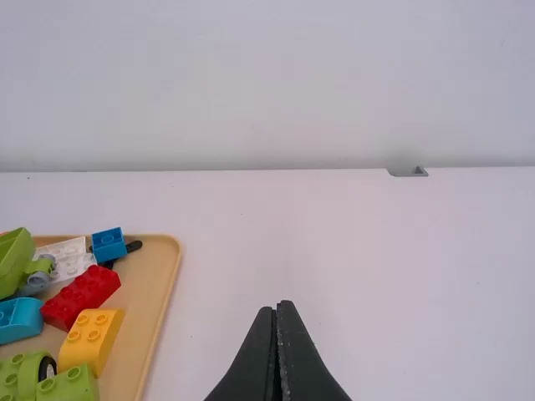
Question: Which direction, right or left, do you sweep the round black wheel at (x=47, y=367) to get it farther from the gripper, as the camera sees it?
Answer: left

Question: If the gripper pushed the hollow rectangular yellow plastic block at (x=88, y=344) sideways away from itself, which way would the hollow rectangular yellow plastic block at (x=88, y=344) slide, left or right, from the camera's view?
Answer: left

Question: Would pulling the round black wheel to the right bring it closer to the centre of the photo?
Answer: yes

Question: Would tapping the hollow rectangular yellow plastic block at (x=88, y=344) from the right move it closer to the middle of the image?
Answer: no

